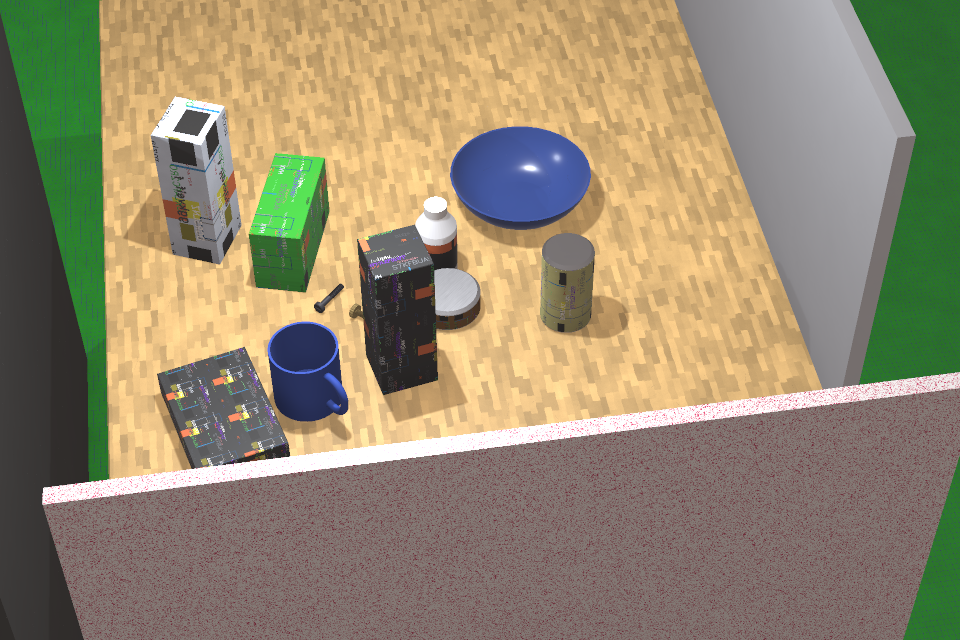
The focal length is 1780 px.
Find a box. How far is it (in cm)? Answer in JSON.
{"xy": [398, 308], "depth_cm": 211.4}
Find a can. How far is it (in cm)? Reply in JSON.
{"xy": [567, 282], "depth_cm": 221.5}
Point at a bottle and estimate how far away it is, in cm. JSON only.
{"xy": [439, 233], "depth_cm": 228.8}
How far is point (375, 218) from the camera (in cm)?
243.4
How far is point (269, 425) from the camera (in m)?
2.139
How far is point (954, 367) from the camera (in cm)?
334.4
